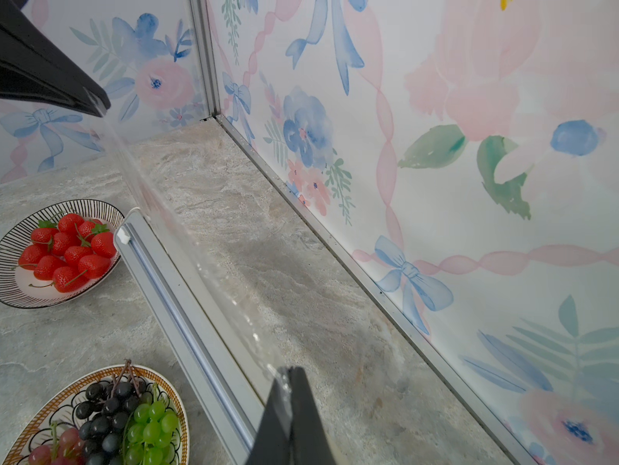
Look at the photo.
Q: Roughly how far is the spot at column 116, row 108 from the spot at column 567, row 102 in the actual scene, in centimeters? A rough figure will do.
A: 82cm
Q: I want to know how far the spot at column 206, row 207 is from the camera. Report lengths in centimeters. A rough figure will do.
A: 55cm
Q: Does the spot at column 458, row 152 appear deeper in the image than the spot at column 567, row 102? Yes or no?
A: Yes
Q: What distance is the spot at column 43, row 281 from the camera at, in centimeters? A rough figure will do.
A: 40cm
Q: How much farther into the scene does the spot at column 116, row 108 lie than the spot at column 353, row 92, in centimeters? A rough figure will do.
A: 24cm
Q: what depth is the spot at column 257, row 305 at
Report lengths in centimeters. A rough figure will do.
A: 45cm
